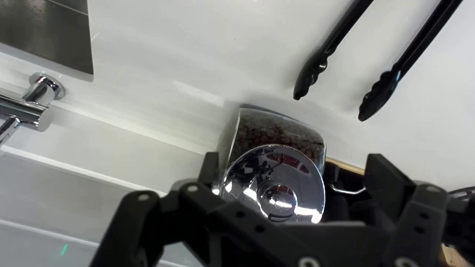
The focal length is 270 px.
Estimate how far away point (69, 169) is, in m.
0.458
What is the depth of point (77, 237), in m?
0.410
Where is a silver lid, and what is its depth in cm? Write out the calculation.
Position in the image: (272, 181)
Opposite edges: (234, 162), (324, 203)
Size in the image = √((324 − 234)² + (203 − 162)²) = 99 px
Actual size ≈ 12.0 cm
Depth = focal length × actual size ÷ size in the image = 270 × 12.0 ÷ 99 = 32.7 cm
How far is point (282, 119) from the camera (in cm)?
38.9
